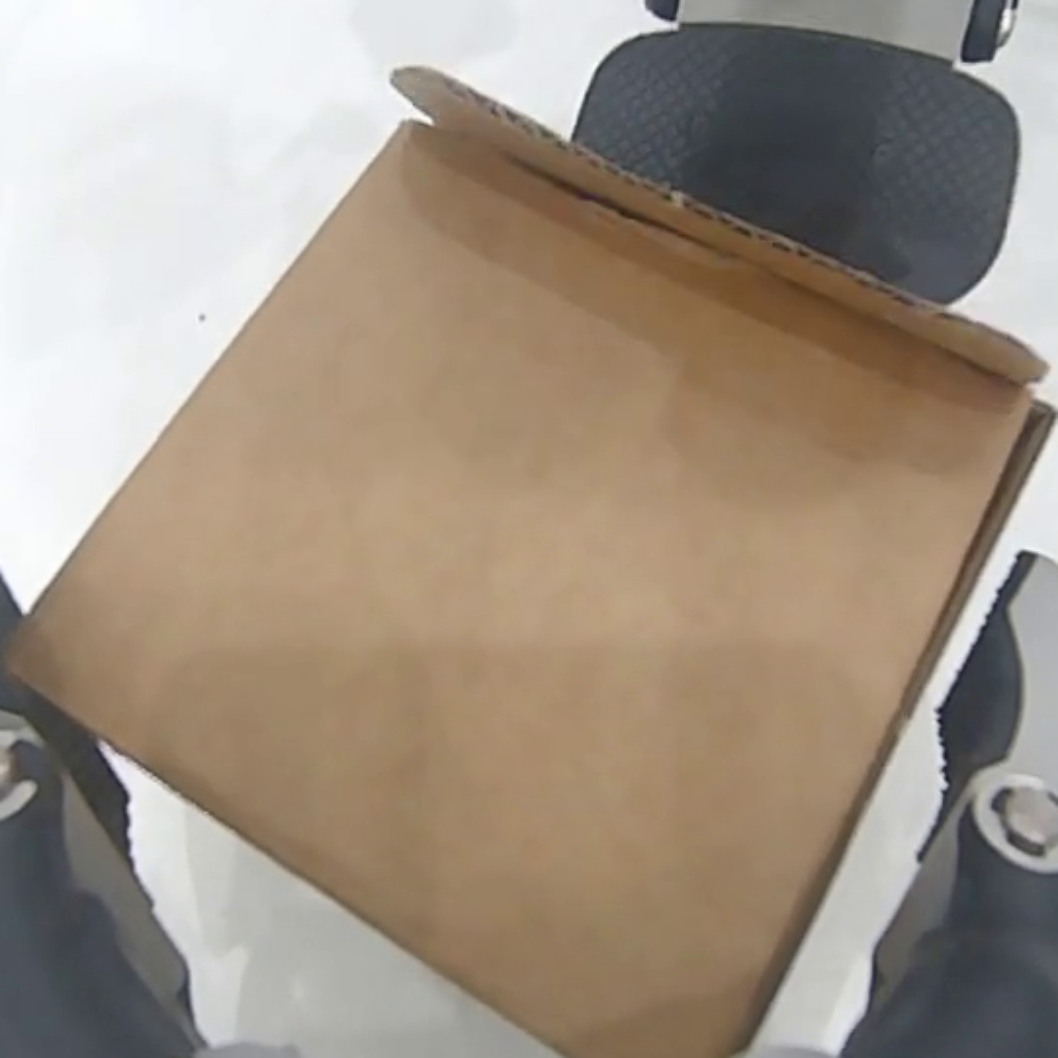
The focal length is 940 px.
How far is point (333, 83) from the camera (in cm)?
22.9
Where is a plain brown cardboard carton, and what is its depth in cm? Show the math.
Position in the image: (546, 568)
Edges: (340, 900), (785, 242)
Size in the image = √((785 − 340)² + (900 − 242)²) = 794 px
Physical size ≈ 8.3 cm
Distance = focal length × physical size ÷ size in the image = 940 × 8.3 ÷ 794 = 9.8 cm
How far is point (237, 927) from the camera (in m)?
0.155
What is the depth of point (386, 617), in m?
0.093
